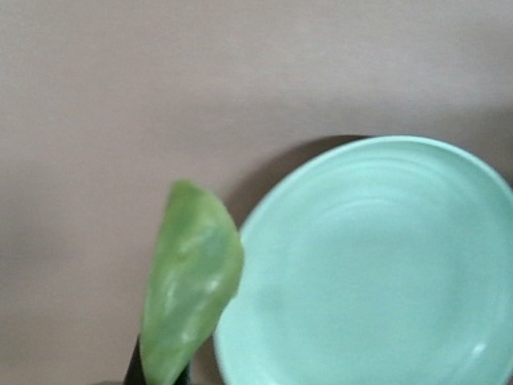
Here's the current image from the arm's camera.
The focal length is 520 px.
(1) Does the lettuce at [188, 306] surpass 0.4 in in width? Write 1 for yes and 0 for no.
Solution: 1
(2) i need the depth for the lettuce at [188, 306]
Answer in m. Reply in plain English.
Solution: The estimated depth of the lettuce at [188, 306] from the camera is 0.132 m.
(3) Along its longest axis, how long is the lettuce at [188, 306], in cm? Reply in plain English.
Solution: The true length of the lettuce at [188, 306], not its pixel size, is 5.0 cm.
